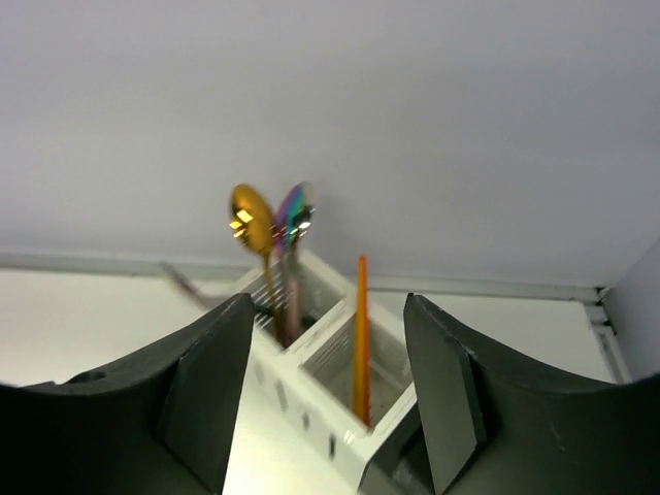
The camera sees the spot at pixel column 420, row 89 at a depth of 34.9 centimetres.
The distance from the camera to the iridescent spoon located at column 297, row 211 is 37.9 centimetres.
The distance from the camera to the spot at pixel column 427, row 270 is 54.2 centimetres.
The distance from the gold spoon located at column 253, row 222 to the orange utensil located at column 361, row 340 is 14.2 centimetres.
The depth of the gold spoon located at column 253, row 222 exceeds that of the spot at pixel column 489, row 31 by 5.9 centimetres.
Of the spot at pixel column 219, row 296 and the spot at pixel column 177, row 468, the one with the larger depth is the spot at pixel column 219, row 296.
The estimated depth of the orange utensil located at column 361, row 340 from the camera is 34.9 centimetres.
